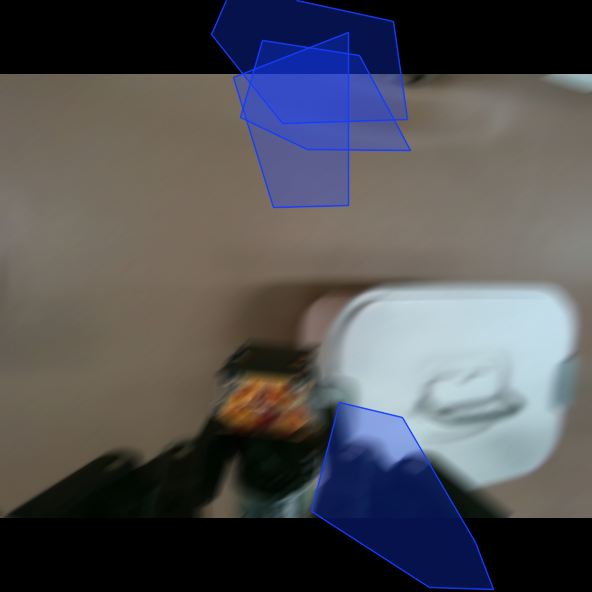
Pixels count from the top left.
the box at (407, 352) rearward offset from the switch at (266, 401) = 9 in
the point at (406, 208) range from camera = 20 in
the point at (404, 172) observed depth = 19 in
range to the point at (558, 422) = 18 in
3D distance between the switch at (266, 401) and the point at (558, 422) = 19 in
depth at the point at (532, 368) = 16 in
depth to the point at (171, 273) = 16 in
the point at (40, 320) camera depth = 15 in
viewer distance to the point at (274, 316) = 18 in
